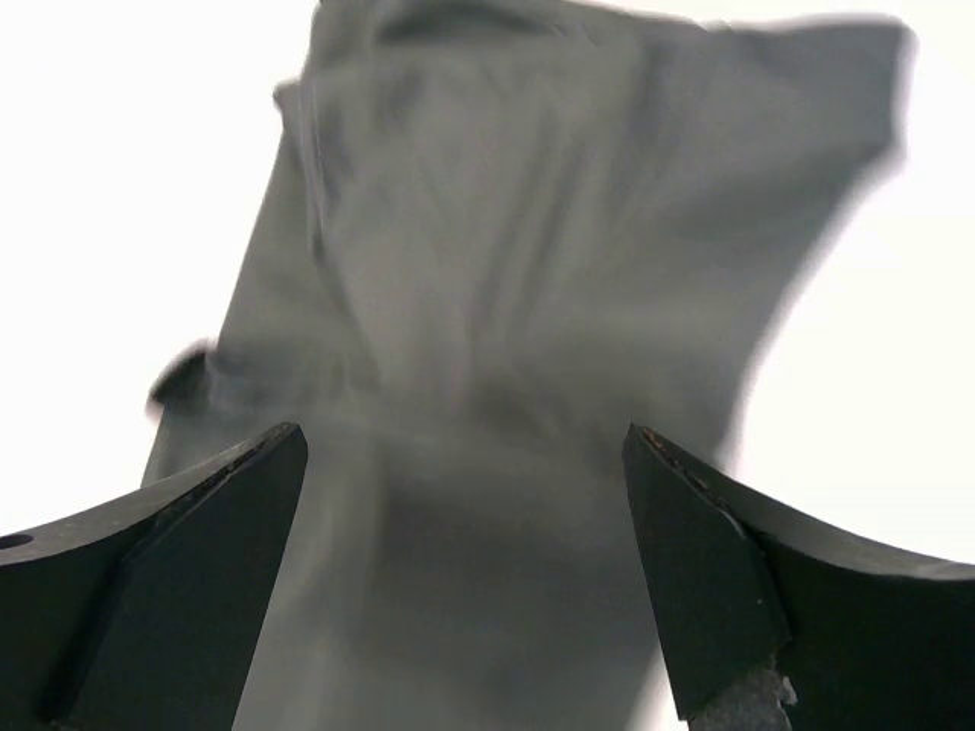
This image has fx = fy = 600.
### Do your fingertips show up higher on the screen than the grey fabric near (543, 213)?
no

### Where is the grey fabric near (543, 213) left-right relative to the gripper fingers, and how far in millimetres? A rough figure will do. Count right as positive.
+26

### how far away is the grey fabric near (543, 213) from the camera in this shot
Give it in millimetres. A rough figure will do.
223

